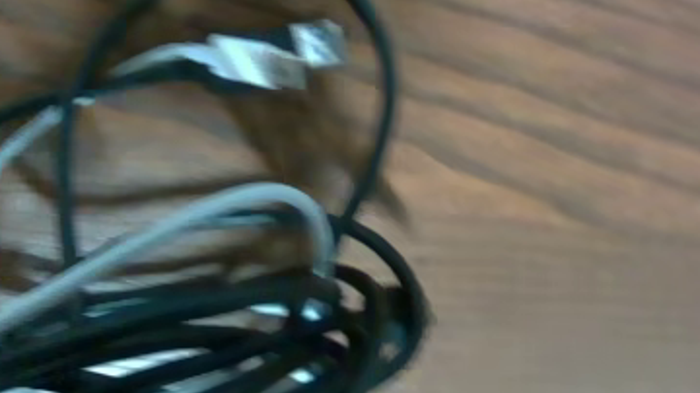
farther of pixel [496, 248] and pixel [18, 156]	pixel [496, 248]
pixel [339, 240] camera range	19.7 cm
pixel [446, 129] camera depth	20.6 cm
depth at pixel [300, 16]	18.3 cm
